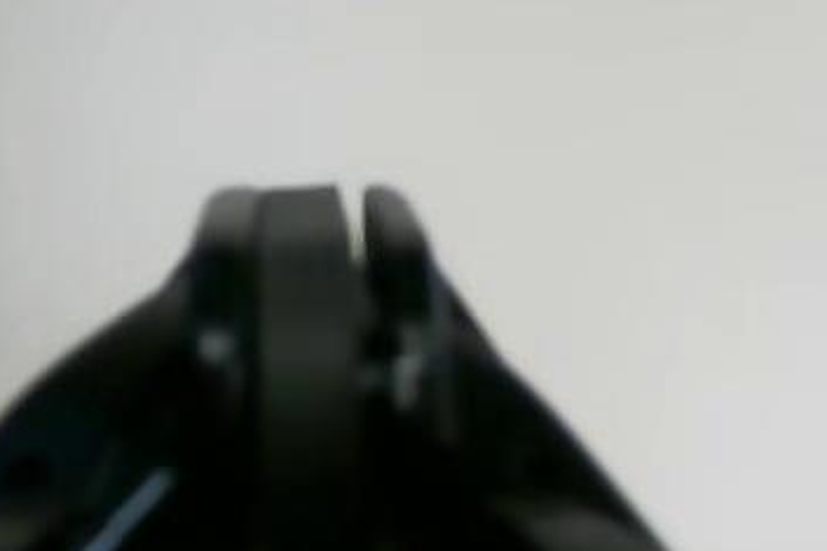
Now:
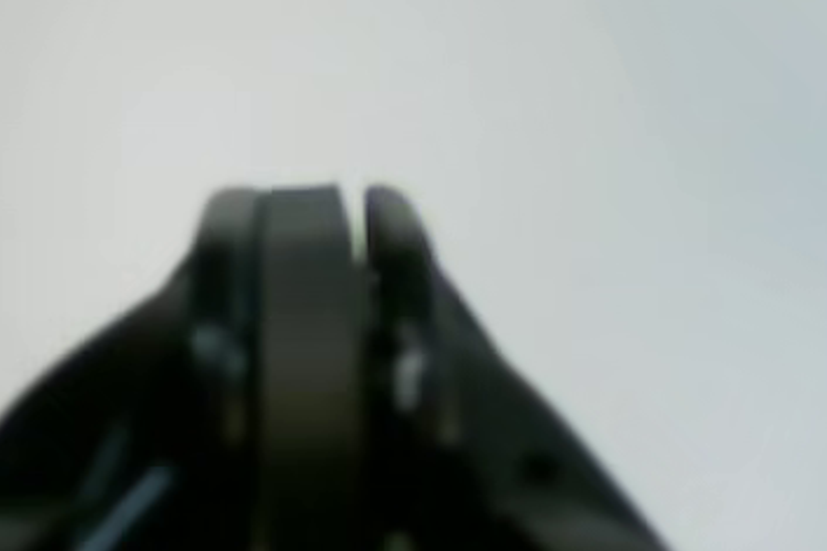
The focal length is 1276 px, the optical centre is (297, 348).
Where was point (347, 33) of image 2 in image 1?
out of view
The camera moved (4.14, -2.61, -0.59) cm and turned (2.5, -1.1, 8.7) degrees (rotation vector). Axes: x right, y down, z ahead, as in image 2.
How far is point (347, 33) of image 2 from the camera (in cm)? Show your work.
Match in image 1: out of view, so can't triangulate
Depth by eye ≈ 24.0 cm
